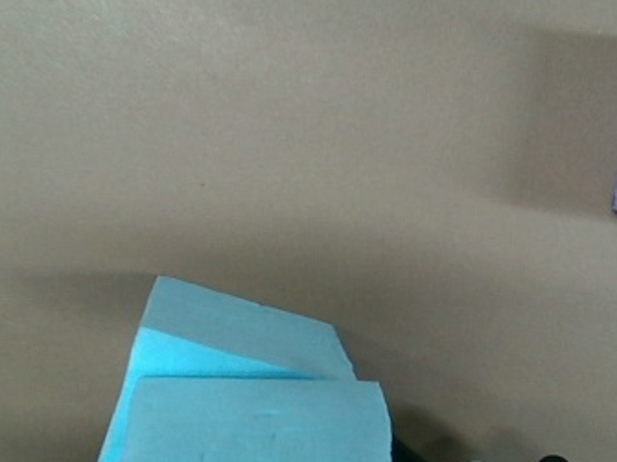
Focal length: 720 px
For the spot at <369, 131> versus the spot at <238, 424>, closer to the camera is the spot at <238, 424>.
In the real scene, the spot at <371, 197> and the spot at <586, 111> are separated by 80 mm, point to point.
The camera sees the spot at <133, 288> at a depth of 238 mm.
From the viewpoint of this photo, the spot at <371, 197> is 242 mm away.
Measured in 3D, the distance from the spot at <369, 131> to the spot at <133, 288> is 94 mm.
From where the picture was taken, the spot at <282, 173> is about 237 mm away.
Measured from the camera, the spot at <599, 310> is 258 mm away.
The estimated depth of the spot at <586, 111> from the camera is 245 mm.
